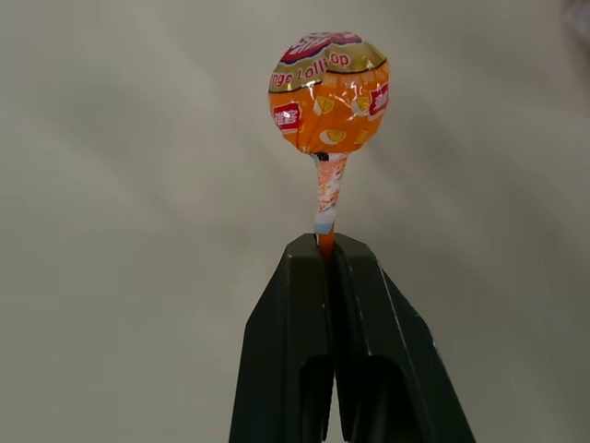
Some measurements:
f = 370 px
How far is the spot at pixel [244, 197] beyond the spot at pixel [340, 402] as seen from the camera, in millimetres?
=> Looks like 77 mm.
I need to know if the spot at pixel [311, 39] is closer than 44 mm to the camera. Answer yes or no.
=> no
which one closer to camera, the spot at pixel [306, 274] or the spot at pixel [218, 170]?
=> I'd say the spot at pixel [306, 274].
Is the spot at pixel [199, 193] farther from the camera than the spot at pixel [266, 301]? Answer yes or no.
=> yes
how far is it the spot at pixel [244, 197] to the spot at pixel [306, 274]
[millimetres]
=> About 80 mm apart.
